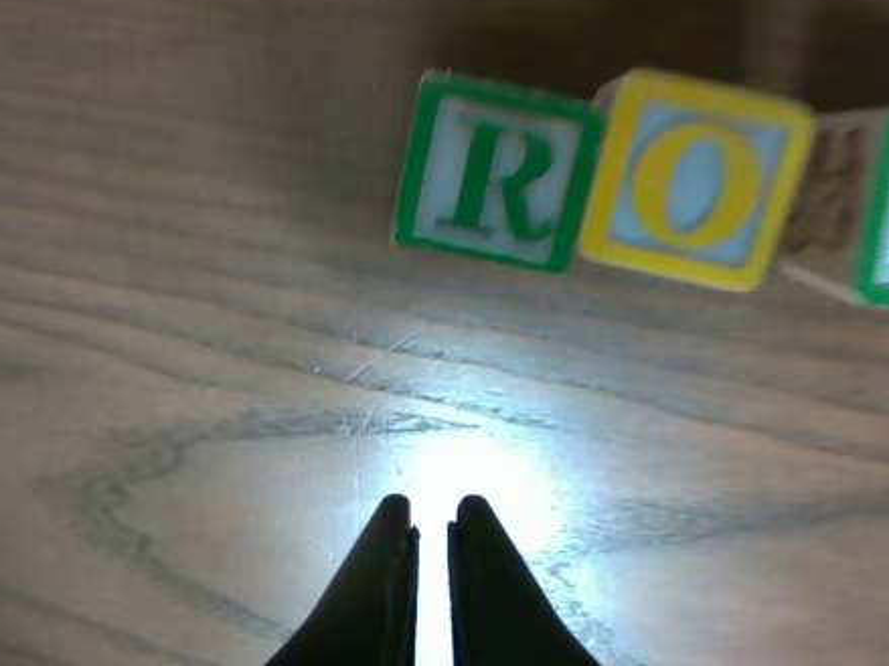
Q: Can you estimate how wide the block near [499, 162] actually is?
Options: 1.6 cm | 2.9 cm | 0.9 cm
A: 2.9 cm
